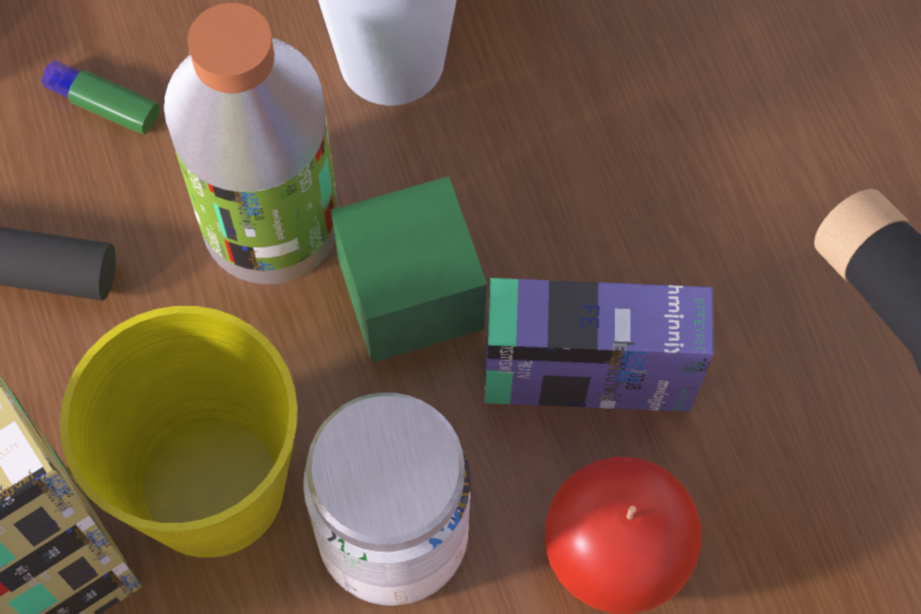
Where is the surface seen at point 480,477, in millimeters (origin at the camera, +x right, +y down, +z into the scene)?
(8, 71, 720)

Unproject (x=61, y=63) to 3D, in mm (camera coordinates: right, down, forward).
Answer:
(-180, -110, 781)

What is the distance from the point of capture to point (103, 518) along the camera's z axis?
71.3cm

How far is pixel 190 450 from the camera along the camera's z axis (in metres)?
0.720

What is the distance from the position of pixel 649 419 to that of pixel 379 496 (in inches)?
6.28

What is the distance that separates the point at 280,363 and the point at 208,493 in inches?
3.93

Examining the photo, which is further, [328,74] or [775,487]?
[328,74]

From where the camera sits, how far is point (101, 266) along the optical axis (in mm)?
728

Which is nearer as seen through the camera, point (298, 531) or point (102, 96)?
point (298, 531)

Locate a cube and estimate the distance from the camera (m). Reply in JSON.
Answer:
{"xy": [411, 269], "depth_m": 0.700}

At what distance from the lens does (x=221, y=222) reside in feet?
2.293

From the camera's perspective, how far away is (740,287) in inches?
29.65

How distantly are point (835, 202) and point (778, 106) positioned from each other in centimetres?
5.3

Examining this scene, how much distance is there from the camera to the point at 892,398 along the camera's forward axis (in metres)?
0.735

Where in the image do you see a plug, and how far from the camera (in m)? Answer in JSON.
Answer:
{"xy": [102, 97], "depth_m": 0.771}

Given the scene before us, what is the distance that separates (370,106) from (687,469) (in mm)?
218

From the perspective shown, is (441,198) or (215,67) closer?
(215,67)

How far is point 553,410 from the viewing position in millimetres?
732

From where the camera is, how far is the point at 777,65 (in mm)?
794
